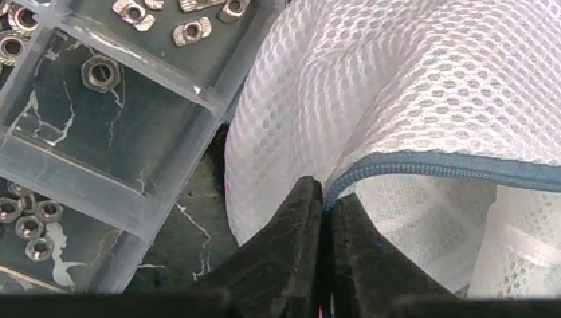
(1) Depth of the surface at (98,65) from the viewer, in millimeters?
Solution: 228 mm
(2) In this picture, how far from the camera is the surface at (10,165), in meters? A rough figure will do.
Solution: 0.20 m
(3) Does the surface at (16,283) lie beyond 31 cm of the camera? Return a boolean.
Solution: false
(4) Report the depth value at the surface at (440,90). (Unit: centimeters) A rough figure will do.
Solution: 13 cm
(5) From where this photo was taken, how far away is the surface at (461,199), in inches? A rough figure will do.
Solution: 9 in
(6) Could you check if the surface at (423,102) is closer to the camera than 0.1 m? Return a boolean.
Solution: false
